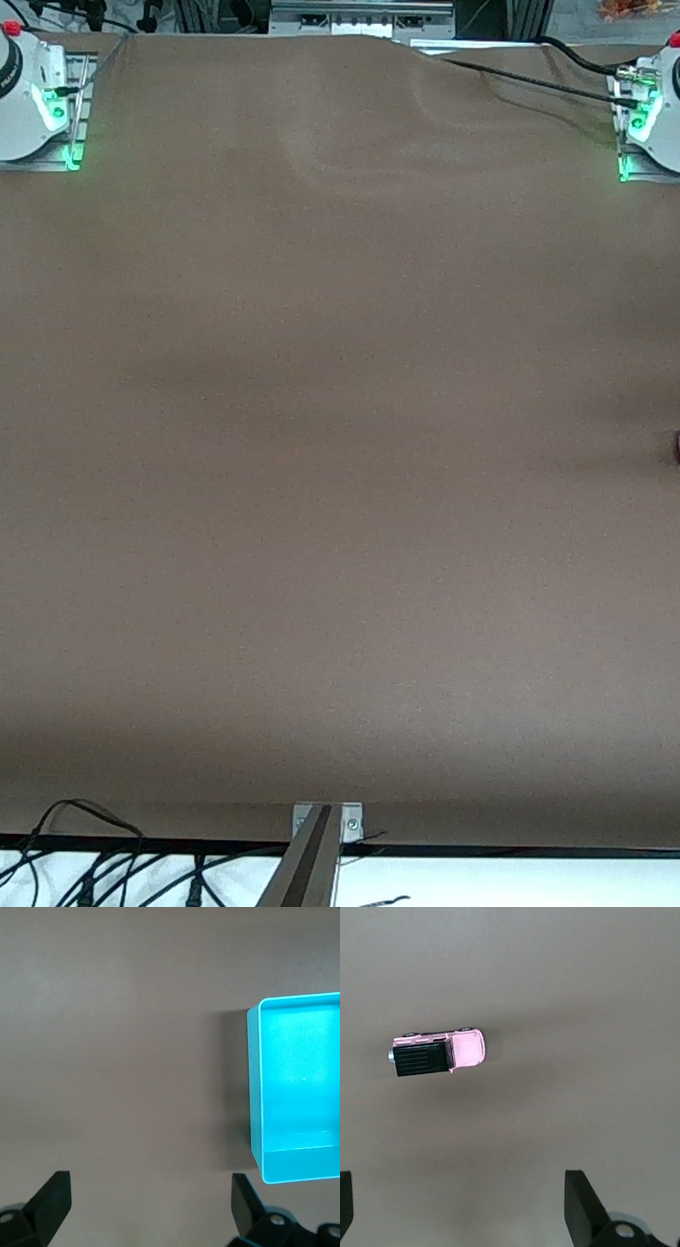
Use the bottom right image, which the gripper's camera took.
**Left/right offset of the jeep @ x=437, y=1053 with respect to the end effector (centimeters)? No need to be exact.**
Left: 5 cm.

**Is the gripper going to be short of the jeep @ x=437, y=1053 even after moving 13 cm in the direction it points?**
Yes.

